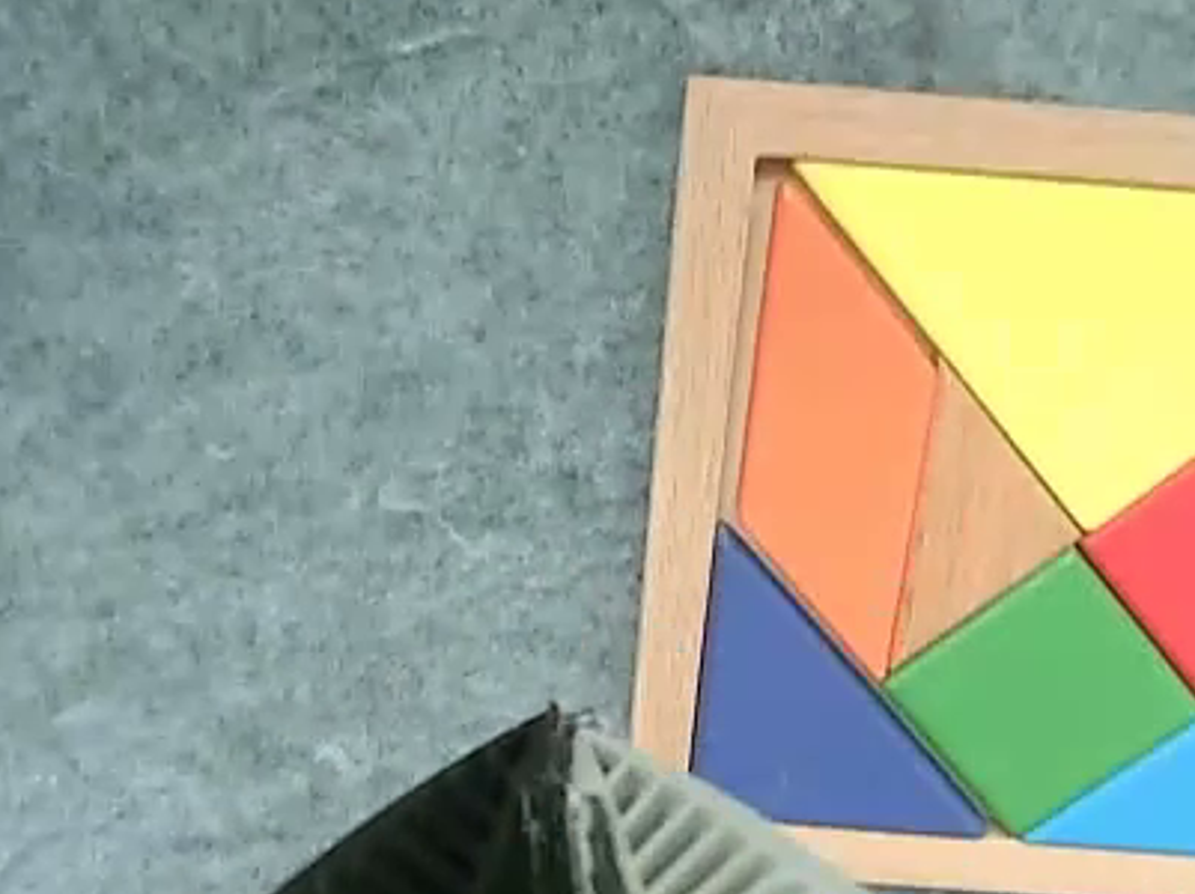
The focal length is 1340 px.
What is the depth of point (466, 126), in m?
0.187
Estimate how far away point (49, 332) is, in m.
0.197
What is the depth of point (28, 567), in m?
0.210
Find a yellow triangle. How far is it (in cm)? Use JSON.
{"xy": [1136, 323], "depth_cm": 18.4}
